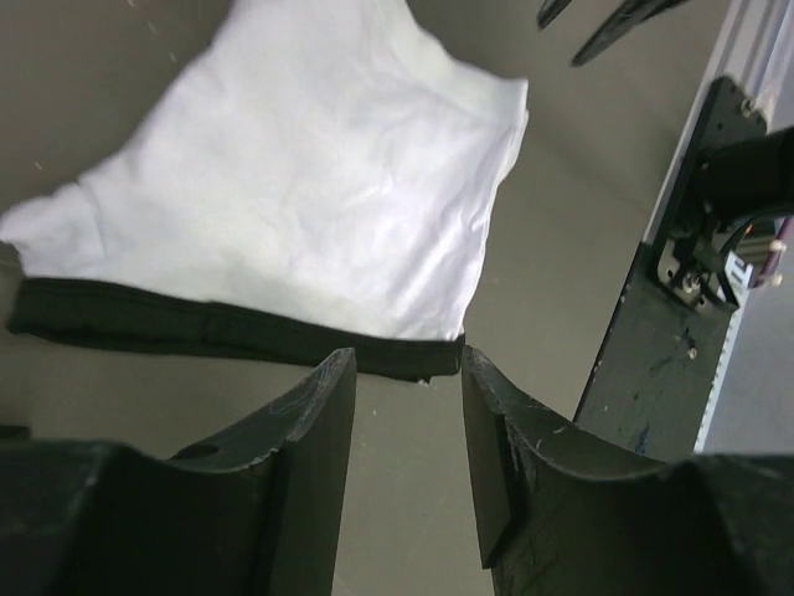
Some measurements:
[request] Is my hand over to the left of the waistband near column 225, row 328?
Options: No | Yes
[reply] No
[request] To be placed on the waistband near column 225, row 328, does the white cloth near column 336, row 186 have to go down or up in the frame?
Options: up | down
[reply] down
[request] Hey, if someone wanted to slide the white cloth near column 336, row 186 so it lines up with the gripper, would they push it right or left in the photo?
Options: left | right
[reply] right
